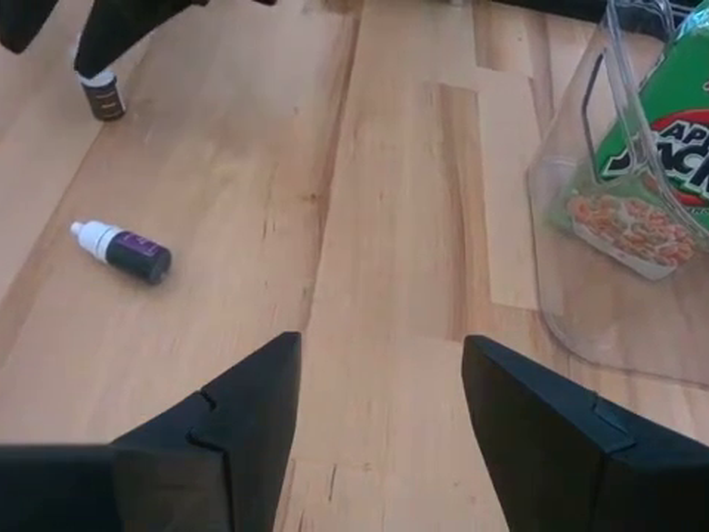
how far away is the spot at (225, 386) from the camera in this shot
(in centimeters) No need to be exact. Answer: The camera is 8 cm from the spot at (225, 386).
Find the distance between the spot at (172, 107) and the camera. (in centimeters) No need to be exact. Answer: Maybe 30 cm.
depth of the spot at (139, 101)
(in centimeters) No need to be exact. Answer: It's roughly 29 cm from the lens.
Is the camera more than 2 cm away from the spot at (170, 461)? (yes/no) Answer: yes
